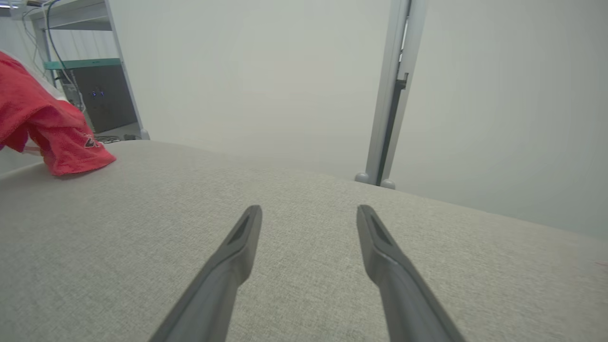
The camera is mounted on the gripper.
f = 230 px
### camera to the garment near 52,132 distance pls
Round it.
About 29 cm from the camera.

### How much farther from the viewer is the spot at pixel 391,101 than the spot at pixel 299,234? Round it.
My estimate is 34 cm.

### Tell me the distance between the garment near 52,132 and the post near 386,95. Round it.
Just about 60 cm.

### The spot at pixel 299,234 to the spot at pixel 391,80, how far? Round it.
About 48 cm apart.

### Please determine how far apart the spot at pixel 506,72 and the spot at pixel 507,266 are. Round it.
Somewhere around 42 cm.

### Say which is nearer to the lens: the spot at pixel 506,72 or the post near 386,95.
Looks like the spot at pixel 506,72.

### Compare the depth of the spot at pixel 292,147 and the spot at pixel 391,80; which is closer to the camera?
The spot at pixel 391,80, by the look of it.

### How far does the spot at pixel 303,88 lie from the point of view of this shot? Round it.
63 cm.

